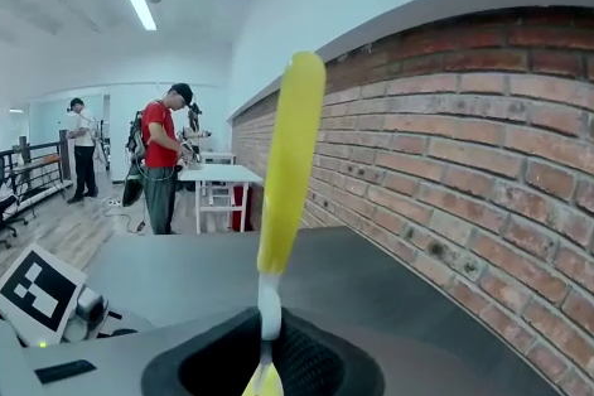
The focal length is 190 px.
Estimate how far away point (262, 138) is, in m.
1.77
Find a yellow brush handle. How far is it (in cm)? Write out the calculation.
Location: (285, 179)
Opposite edges: (268, 159), (311, 166)
Apparent size = √((311 − 268)² + (166 − 159)²) = 44 px
Physical size ≈ 1.7 cm
Distance = focal length × physical size ÷ apparent size = 190 × 1.7 ÷ 44 = 7.3 cm
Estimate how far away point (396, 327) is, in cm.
28.2
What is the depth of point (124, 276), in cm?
32.2
